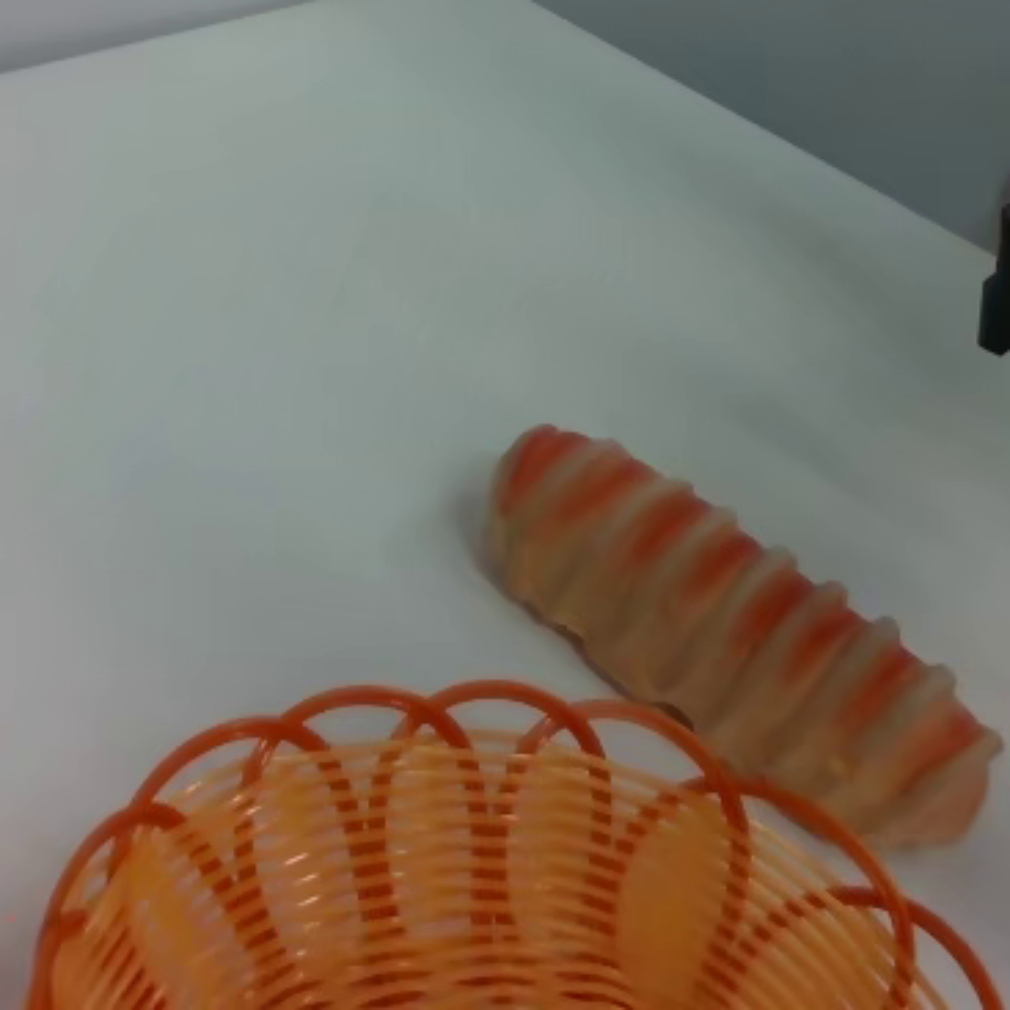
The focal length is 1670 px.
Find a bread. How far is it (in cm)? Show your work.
Pixel: (741, 626)
Edge pixels: (493, 481), (978, 805)
Size in pixels = √((978 − 493)² + (805 − 481)²) = 583 px
True size ≈ 13.2 cm
Distance from the camera = focal length × true size / size in pixels = 1670 × 13.2 / 583 = 37.8 cm
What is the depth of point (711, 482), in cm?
50.8
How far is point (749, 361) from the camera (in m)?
0.589
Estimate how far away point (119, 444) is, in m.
0.419
